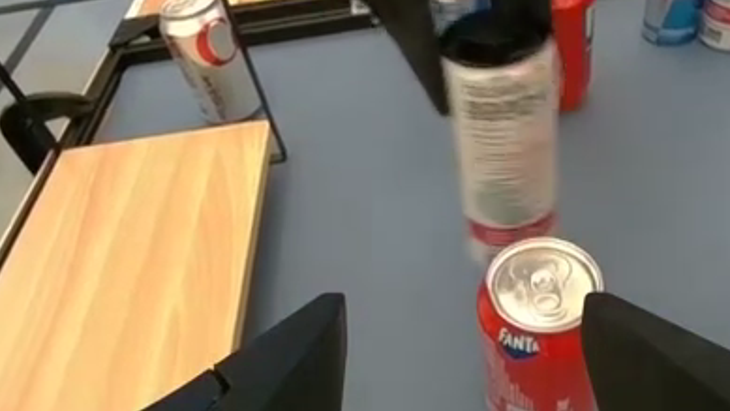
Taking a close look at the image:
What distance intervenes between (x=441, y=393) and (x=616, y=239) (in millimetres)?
176

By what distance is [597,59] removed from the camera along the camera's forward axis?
58.9 cm

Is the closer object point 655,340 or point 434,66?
point 655,340

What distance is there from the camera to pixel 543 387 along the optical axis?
0.288m

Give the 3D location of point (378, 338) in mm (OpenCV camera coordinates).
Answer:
(10, 92, 420)

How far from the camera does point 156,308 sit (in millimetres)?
419

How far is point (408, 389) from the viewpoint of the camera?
1.279ft

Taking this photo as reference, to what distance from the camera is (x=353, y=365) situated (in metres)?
0.410

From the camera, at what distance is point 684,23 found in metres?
0.565

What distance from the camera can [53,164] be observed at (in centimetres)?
57.0

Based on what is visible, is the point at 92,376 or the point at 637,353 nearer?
the point at 637,353

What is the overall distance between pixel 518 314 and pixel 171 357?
22.8 cm

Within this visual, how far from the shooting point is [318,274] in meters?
0.471

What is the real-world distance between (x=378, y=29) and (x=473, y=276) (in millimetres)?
365

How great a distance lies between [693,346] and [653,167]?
1.464 feet

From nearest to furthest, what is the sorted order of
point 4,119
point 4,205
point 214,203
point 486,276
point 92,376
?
point 486,276
point 92,376
point 214,203
point 4,119
point 4,205

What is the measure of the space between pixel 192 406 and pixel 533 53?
0.248 m

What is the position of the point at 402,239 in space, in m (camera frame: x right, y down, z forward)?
(0.030, 0.027, 0.478)

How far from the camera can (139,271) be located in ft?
1.459

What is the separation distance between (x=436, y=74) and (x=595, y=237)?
0.715 feet

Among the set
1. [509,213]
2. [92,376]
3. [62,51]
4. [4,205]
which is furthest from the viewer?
[62,51]

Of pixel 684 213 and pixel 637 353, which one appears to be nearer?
pixel 637 353

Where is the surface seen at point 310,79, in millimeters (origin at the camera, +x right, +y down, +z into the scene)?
(-57, -133, 653)
